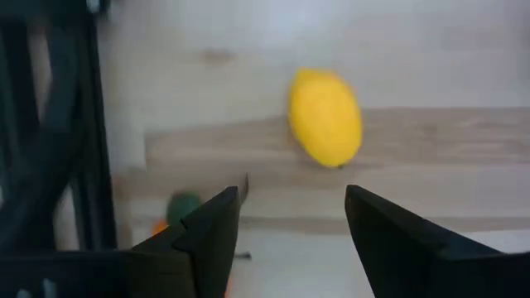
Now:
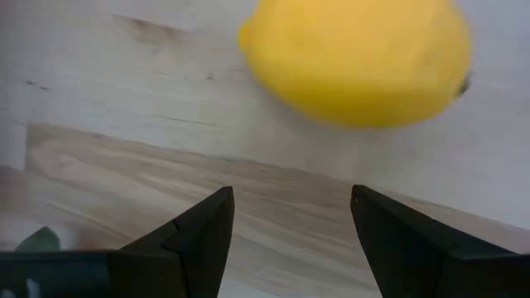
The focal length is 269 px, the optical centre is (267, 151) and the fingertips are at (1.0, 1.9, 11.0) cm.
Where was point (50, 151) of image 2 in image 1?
[161, 145]
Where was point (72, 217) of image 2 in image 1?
[183, 185]
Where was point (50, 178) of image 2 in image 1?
[164, 164]
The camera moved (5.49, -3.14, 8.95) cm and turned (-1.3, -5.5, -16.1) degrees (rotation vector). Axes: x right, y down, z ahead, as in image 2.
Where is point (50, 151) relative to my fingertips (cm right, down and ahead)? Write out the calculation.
In image 1: (161, 145)
Lens distortion: small
With the camera's turn undone = (161, 145) rotated by (1.3, 5.5, 16.1) degrees = (196, 114)
Shift in x = 196 - 50 = 146 px
Pixels from centre = 196 - 267 = -71 px
Depth = (focal length * move right - pixels from centre * move ahead) / shift = (269 * 5.49 - (-71) * 8.95) / 146 = (1476.81 - (-635.45)) / 146 = 2112.26 / 146 = 14.5 cm
Right of the camera ≈ -11.9 cm
Down from the camera ≈ 0.0 cm
Offset = (right, down, depth) - fingertips = (-11.9, 0.0, 14.5) - (1.0, 1.9, 11.0) = (-12.9, -1.9, 3.5) cm
Between the fingers? no
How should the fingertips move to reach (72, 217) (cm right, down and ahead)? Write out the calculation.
In image 1: (183, 185)
Lens distortion: small
With the camera's turn undone = (183, 185) rotated by (1.3, 5.5, 16.1) degrees = (205, 158)
Shift in x = 205 - 72 = 133 px
Pixels from centre = 205 - 267 = -62 px
Depth = (focal length * move right - pixels from centre * move ahead) / shift = (269 * 5.49 - (-62) * 8.95) / 133 = (1476.81 - (-554.9)) / 133 = 2031.71 / 133 = 15.3 cm
Right of the camera ≈ -11.3 cm
Down from the camera ≈ 3.8 cm
Offset = (right, down, depth) - fingertips = (-11.3, 3.8, 15.3) - (1.0, 1.9, 11.0) = (-12.3, 1.9, 4.3) cm
Between the fingers? no
